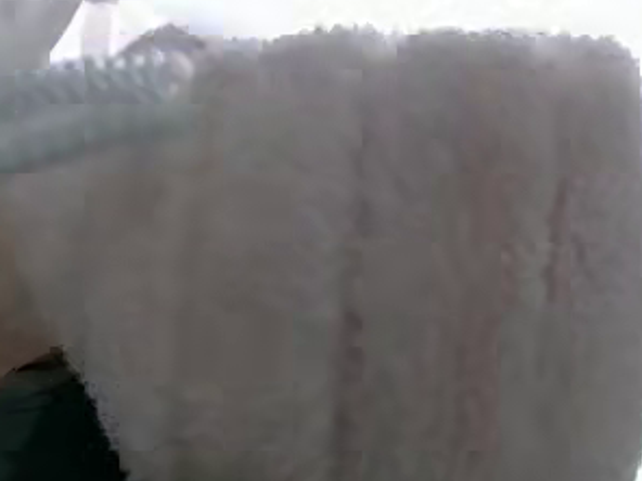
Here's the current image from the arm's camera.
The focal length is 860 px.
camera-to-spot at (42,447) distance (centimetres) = 6.5
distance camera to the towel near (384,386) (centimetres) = 6.7
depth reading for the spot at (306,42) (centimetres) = 6.9
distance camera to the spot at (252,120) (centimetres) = 6.3
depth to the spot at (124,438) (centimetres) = 7.3
